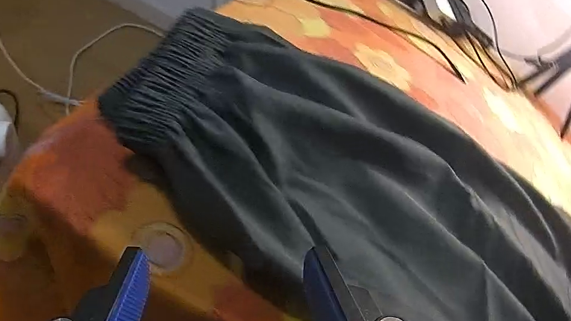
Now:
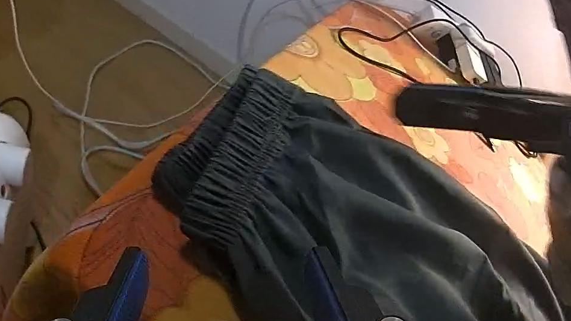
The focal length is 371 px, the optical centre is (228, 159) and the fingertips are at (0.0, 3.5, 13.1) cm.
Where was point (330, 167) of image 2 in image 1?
[263, 80]
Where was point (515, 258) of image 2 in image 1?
[487, 171]
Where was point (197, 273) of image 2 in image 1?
[137, 181]
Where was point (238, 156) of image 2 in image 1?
[169, 75]
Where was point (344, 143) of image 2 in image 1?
[277, 60]
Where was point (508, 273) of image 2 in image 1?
[479, 185]
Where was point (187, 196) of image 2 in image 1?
[120, 108]
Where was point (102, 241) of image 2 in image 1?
[52, 160]
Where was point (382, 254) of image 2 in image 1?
[325, 159]
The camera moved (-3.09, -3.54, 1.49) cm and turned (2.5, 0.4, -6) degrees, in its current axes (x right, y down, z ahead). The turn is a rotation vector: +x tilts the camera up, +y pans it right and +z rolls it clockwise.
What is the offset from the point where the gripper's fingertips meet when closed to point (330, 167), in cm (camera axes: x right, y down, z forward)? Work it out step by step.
Match in image 1: (263, 80)
Lens distortion: small
Corrected for the turn = (263, 80) rotated by (-2.5, -0.4, 6) degrees = (267, 101)
Disparity in y = 101 − 167 = -66 px
Pixels from centre = 101 − 159 = -58 px
Depth = (focal length × move down − pixels from centre × move ahead) / disparity = (371 × (-3.54) − (-58) × 1.49) / (-66) = (-1313.34 − (-86.42)) / (-66) = -1226.92 / (-66) = 18.6 cm
Right of the camera = (x − centre x) × depth / focal length = (330 − 228) × 18.6 / 371 = 5.1 cm
Down from the camera = (y − centre y) × depth / focal length = (167 − 159) × 18.6 / 371 = 0.4 cm
Offset = (right, down, depth) − fingertips = (5.1, 0.4, 18.6) − (0.0, 3.5, 13.1) = (5.1, -3.1, 5.5) cm
If I closed now, would that point be between the fingertips? no
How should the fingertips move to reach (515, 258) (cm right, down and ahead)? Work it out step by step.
Match in image 1: (487, 171)
Lens distortion: too large to triangulate
Depth by eye ≈ 20.8 cm
Right of the camera ≈ 21.5 cm
Down from the camera ≈ 7.4 cm
Offset = (right, down, depth) − fingertips = (21.5, 7.4, 20.8) − (0.0, 3.5, 13.1) = (21.5, 3.9, 7.7) cm
If I closed now, would that point be between the fingertips? no
